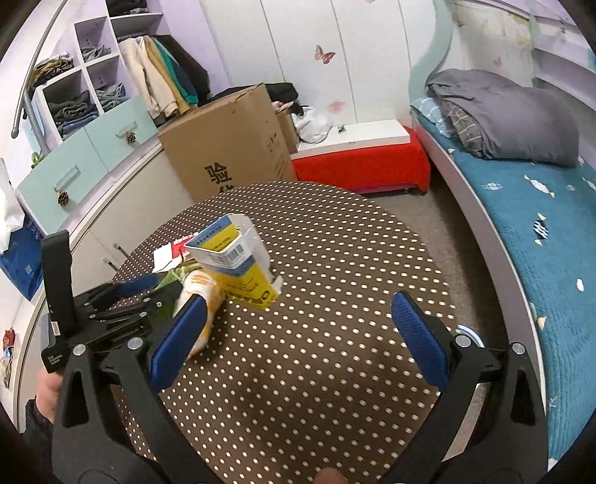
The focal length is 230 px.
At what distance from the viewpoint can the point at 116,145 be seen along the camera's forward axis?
0.695 meters

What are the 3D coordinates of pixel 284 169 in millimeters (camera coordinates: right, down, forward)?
(-71, -288, 1076)

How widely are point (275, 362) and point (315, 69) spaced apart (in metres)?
1.469

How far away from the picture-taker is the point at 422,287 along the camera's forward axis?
199 millimetres

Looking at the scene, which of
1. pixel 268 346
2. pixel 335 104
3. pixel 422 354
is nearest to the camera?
pixel 422 354

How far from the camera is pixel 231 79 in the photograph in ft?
3.992

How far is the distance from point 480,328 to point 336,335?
2.923 ft

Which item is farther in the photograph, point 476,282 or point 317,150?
point 317,150

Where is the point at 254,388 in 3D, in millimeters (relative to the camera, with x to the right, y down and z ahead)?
(-41, 145, 171)

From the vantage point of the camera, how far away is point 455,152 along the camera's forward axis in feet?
2.666

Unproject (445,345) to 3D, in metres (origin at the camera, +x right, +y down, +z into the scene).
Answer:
(0.054, 0.042, 0.064)

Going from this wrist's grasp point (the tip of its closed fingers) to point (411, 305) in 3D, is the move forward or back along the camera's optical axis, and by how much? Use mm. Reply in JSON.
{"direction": "back", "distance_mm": 37}

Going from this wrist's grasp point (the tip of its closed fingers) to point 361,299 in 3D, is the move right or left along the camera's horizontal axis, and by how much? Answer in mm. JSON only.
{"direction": "right", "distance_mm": 59}

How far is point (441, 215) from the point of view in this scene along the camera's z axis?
1.131m

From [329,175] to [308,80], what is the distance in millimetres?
631

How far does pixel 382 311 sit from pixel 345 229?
11.8 centimetres

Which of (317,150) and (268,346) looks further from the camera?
(317,150)

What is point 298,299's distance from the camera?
0.768ft

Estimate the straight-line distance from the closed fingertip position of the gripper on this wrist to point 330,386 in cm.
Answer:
10.2

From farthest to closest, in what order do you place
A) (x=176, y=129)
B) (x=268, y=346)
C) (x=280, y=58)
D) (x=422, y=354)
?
1. (x=280, y=58)
2. (x=176, y=129)
3. (x=268, y=346)
4. (x=422, y=354)

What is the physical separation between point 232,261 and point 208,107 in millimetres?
900

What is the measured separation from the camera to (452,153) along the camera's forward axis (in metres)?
0.826

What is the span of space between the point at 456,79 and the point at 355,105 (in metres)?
0.678

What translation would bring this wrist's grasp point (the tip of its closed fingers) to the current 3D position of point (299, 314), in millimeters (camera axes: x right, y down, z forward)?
(-2, 48, 89)

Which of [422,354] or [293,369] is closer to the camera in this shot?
[422,354]

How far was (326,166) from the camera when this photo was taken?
48.61 inches

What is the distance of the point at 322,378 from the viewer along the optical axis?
0.545 ft
